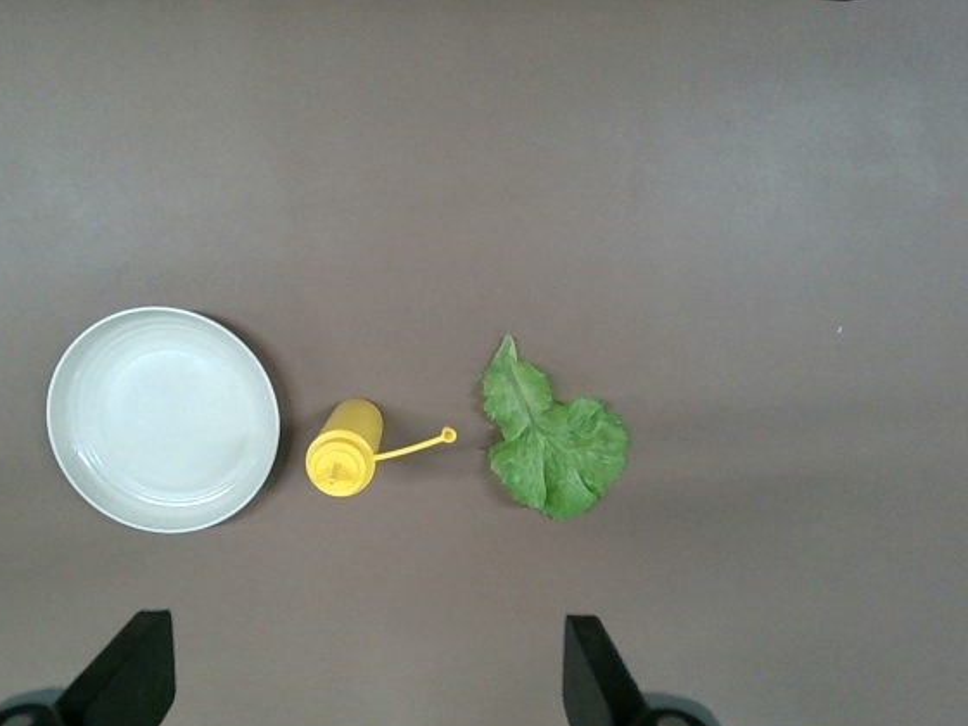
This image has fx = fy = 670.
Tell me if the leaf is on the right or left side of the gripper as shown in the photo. right
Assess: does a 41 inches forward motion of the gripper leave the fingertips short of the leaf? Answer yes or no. No
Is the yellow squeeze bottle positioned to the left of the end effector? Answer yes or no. Yes
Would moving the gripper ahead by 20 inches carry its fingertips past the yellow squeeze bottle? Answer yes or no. Yes
